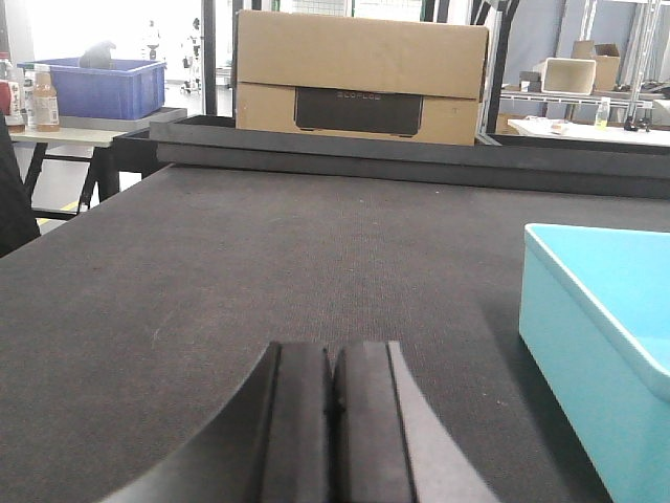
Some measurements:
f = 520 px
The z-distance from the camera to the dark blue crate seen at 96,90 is 1529 millimetres.
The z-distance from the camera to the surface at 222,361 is 404 millimetres.
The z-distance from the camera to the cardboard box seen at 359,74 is 967 millimetres.
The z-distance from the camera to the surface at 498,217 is 820 millimetres.
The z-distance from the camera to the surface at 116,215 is 729 millimetres.
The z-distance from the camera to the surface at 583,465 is 322 millimetres.
